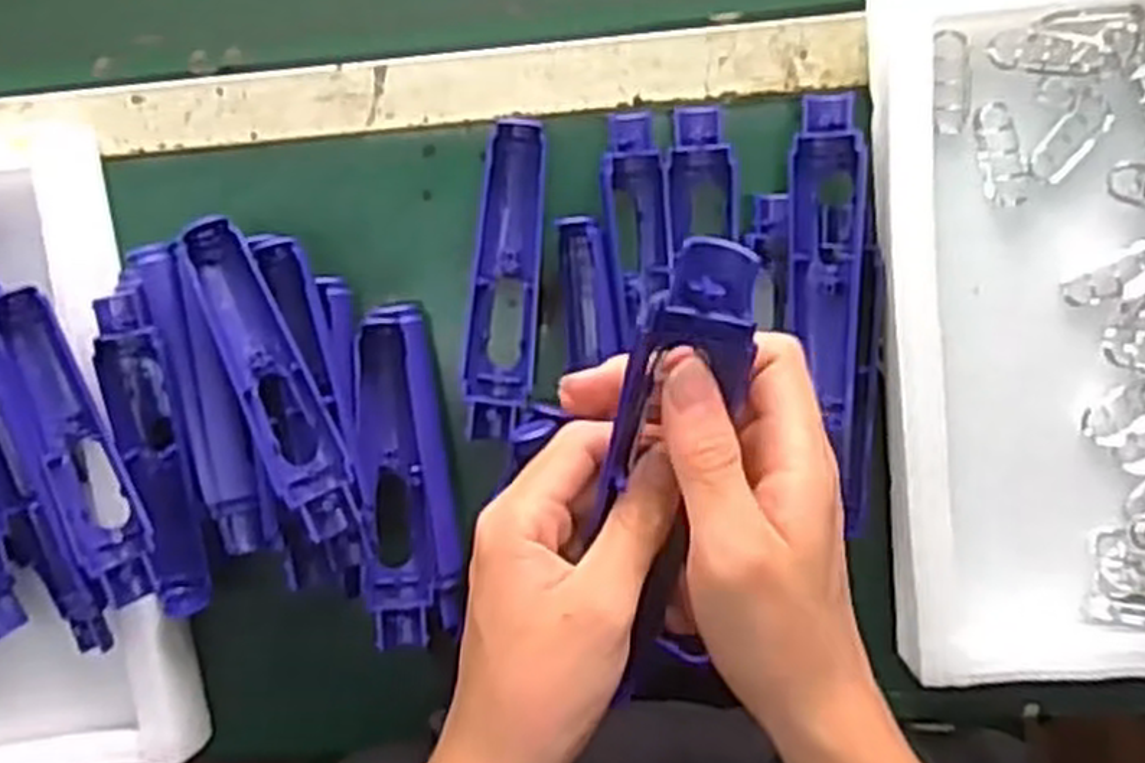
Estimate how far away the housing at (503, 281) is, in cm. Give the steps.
Opposite edges: (521, 119), (490, 440)
Actual size ≈ 17.8 cm
Size in the image = √((521 - 490)² + (440 - 119)²) = 322 px
Focal length ≈ 1100 px
Distance from the camera = focal length × actual size / size in the image = 1100 × 17.8 / 322 = 60.8 cm
